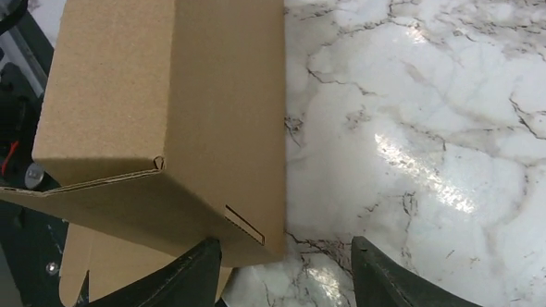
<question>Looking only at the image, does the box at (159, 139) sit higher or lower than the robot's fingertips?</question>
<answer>Higher</answer>
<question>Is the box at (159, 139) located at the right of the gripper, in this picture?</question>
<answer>No</answer>
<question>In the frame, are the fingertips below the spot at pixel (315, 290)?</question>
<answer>No</answer>
